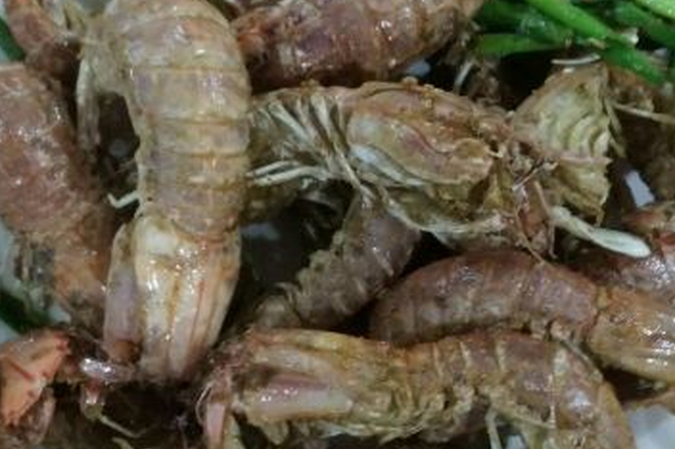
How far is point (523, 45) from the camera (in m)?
0.297
